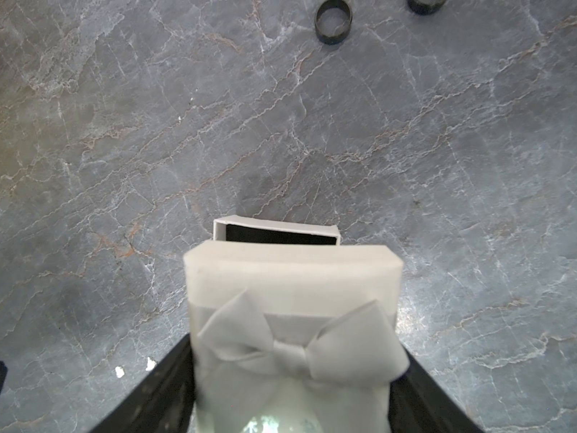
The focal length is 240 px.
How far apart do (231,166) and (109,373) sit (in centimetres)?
18.6

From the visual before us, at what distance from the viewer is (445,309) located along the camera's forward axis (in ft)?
0.515

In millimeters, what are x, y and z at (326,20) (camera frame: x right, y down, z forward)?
(24, -117, 153)

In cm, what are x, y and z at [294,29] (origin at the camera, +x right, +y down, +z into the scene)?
(0.4, -11.3, 15.6)

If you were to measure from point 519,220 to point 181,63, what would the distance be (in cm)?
23.6

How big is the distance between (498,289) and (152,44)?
274 millimetres

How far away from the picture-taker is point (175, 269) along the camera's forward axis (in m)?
0.182

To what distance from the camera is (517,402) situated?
0.156 m

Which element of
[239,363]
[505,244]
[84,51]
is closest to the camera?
[239,363]

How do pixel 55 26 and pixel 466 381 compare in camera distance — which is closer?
pixel 466 381

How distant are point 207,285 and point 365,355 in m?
0.054

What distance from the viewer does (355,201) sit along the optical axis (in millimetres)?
160

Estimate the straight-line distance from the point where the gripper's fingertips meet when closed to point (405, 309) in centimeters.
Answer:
10.0

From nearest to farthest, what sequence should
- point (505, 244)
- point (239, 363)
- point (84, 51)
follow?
point (239, 363) < point (505, 244) < point (84, 51)

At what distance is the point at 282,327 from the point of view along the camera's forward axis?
79 millimetres

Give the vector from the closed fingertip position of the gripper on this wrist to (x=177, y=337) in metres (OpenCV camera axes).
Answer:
(-0.083, 0.037, 0.089)

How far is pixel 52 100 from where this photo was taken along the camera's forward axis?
0.186 metres

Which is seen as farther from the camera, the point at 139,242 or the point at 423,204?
the point at 139,242

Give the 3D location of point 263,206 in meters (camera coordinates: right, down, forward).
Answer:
(-0.017, -0.006, 0.168)

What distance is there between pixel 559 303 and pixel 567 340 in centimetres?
2.1

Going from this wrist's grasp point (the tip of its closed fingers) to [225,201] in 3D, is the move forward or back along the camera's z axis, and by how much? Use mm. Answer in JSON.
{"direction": "forward", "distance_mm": 76}

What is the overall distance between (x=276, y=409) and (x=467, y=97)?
17.9cm

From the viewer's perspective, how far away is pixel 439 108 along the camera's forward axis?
0.488 feet

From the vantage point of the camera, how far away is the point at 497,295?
152 millimetres

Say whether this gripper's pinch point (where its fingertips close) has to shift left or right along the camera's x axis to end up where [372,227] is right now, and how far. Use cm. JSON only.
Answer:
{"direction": "right", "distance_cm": 5.6}

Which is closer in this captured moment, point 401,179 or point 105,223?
point 401,179

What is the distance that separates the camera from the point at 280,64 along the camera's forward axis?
15.9 centimetres
